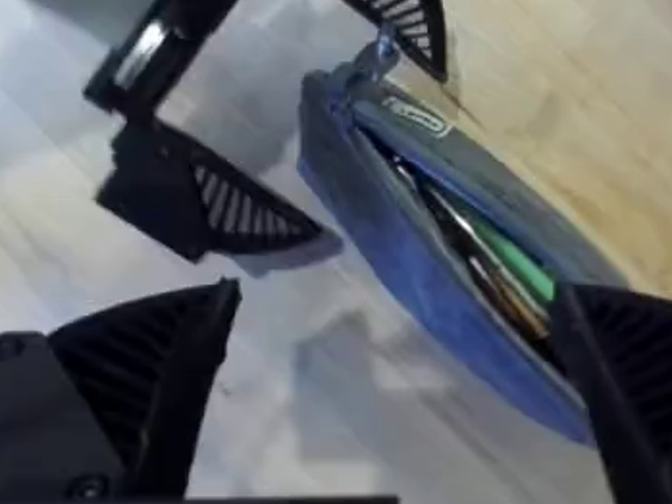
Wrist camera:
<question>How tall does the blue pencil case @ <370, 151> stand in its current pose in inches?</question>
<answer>3.8 inches</answer>
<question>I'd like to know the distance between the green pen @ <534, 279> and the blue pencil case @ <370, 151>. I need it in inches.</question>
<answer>3.8 inches</answer>
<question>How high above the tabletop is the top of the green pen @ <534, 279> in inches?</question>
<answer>3.3 inches</answer>
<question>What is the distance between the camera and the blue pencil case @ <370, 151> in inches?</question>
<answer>12.7 inches</answer>
